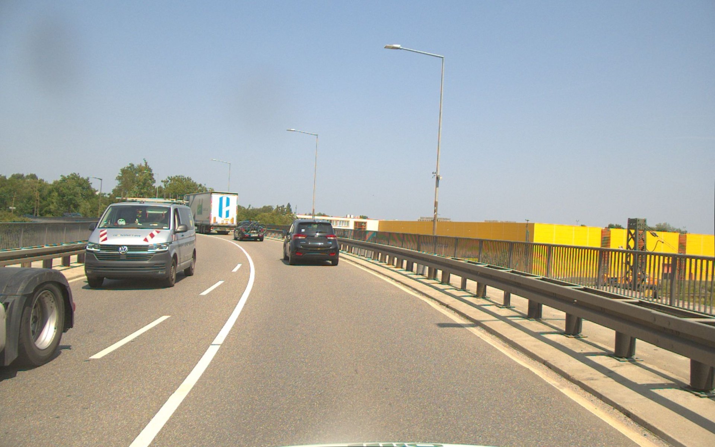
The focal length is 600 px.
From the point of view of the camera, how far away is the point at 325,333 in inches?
317

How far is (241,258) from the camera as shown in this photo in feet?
81.3

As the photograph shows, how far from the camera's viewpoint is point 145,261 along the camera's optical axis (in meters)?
13.7

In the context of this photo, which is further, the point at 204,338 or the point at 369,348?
the point at 204,338

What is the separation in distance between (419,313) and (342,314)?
133cm

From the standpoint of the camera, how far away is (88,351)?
268 inches

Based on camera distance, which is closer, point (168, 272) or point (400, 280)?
point (168, 272)

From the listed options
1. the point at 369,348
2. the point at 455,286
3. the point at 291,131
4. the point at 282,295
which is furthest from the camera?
the point at 291,131

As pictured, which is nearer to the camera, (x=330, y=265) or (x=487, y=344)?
(x=487, y=344)

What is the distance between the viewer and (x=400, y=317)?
9.55 metres

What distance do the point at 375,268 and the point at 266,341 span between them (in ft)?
39.4

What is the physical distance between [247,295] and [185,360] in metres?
5.92

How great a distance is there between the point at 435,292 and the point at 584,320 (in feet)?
16.1

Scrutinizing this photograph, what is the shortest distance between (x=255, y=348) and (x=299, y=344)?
21.6 inches

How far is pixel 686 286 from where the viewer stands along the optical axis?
32.2 feet

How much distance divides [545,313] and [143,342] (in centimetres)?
588

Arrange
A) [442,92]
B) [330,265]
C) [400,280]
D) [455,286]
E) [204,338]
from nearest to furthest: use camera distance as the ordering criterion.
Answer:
[204,338] → [455,286] → [400,280] → [330,265] → [442,92]

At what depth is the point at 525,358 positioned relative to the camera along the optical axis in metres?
6.67

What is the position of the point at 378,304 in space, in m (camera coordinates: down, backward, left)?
(1.49, -11.06, -0.27)

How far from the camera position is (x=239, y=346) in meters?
7.10

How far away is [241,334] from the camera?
7.96 metres

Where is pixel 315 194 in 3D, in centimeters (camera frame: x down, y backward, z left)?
(-205, -5105, 409)

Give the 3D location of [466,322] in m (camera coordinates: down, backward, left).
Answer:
(1.49, -9.16, -1.58)
